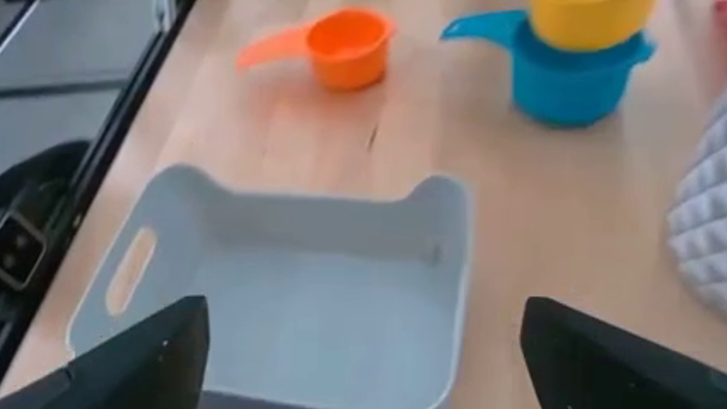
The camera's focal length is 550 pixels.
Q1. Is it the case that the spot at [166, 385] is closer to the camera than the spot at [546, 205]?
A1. yep

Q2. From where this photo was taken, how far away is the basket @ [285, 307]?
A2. 13.7 inches

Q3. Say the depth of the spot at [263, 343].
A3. 13.1 inches

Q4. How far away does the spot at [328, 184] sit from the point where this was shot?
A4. 16.5 inches

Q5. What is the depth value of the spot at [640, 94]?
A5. 16.9 inches

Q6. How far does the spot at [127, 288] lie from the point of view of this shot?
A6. 14.9 inches

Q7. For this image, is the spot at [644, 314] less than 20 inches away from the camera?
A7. yep

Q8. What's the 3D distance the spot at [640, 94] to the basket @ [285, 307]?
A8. 12.1 inches

